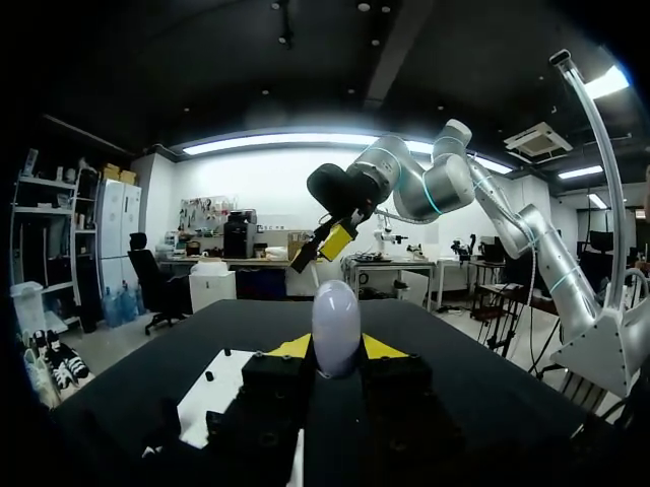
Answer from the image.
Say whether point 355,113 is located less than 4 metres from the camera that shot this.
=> Yes.
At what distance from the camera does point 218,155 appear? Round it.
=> That's 3.0 metres.
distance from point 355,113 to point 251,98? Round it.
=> About 1.6 metres.
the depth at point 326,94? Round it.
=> About 2.6 metres.
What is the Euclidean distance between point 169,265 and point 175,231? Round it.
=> The distance is about 0.6 metres.
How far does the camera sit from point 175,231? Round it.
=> That's 2.9 metres.
